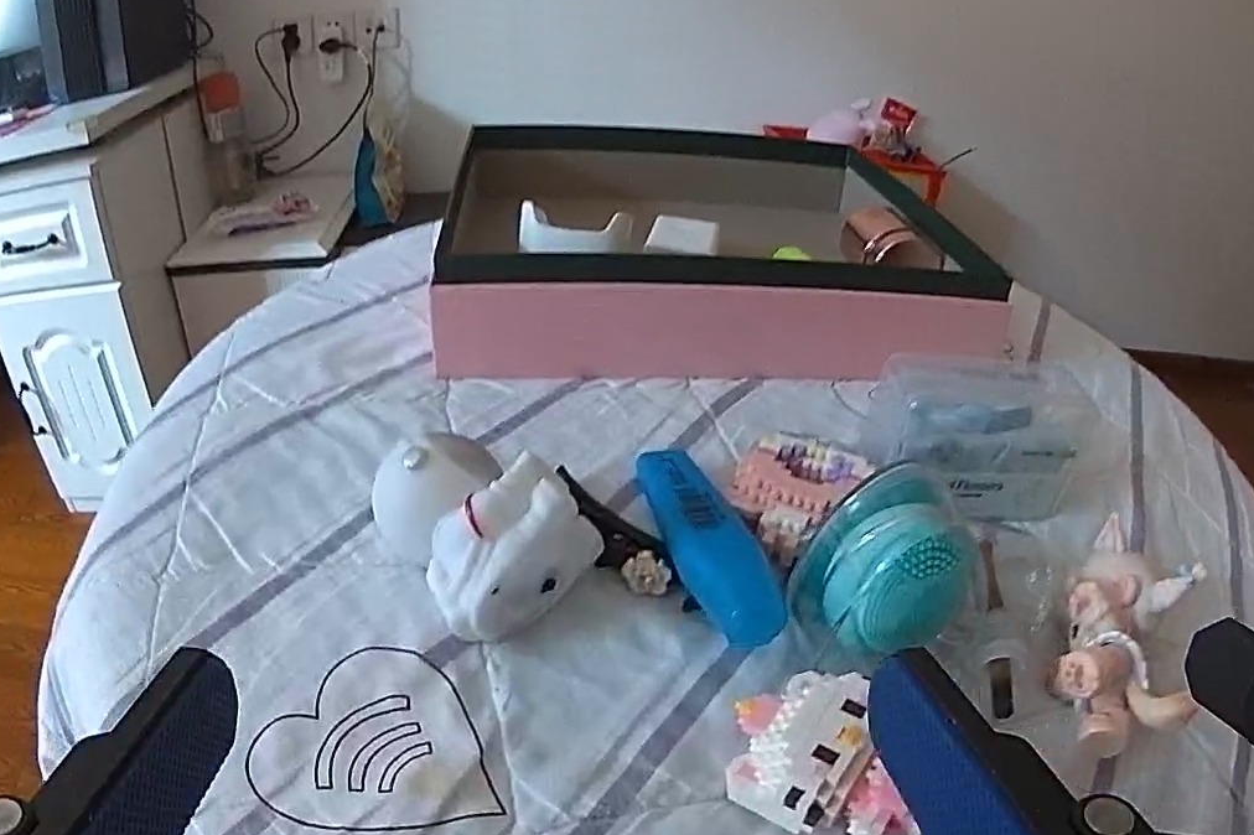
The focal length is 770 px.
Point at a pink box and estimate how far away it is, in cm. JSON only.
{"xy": [512, 314], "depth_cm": 33.0}
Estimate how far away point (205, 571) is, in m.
0.241
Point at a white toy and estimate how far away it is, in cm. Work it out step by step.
Location: (518, 544)
Opposite edges: (440, 604), (575, 502)
Size in pixels = sqrt((575 - 440)**2 + (604 - 502)**2) = 169 px
Physical size ~ 4.8 cm
Depth = focal length * physical size / size in pixels = 770 * 4.8 / 169 = 21.9 cm
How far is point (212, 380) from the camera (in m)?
0.341
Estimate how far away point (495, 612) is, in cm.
21.6
